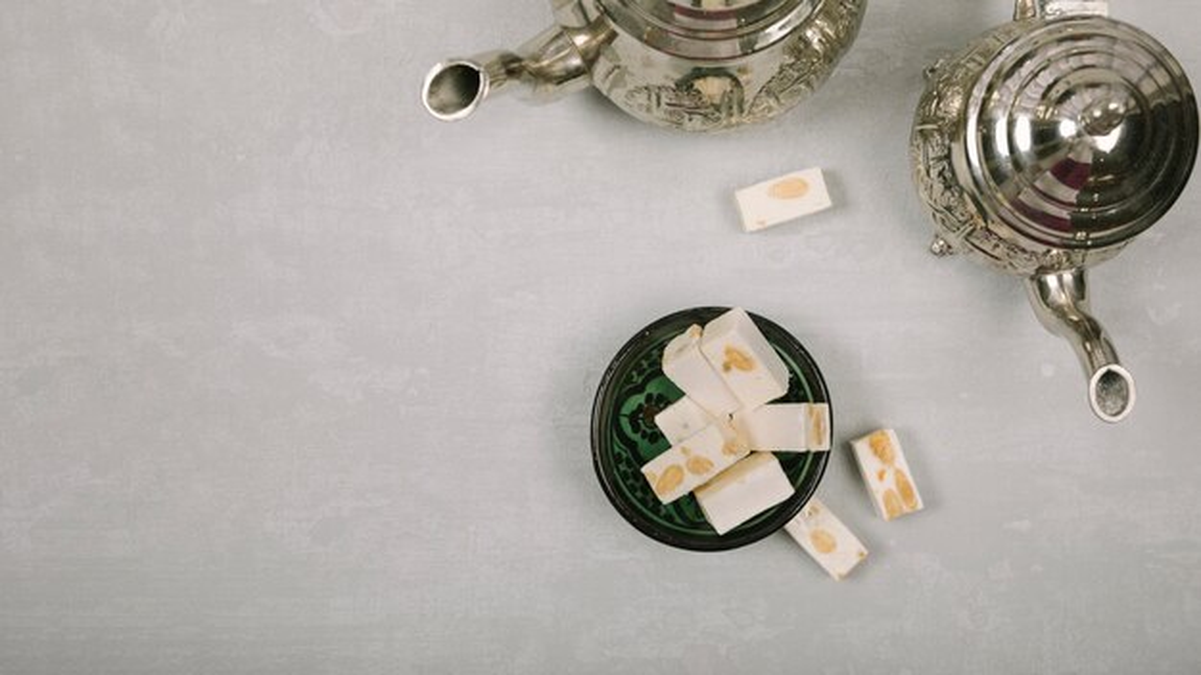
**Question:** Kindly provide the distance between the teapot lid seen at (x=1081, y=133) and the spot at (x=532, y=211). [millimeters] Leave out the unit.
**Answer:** 279

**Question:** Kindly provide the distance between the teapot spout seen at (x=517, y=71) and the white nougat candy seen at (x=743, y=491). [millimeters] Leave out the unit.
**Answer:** 234

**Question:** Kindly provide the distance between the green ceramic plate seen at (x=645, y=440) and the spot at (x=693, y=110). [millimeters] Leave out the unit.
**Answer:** 175

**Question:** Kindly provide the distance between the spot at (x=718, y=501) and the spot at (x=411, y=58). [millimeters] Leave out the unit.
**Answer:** 273

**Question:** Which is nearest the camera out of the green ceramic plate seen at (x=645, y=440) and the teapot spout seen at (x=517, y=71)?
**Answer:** teapot spout

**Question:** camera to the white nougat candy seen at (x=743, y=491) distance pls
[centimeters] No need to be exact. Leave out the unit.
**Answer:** 81

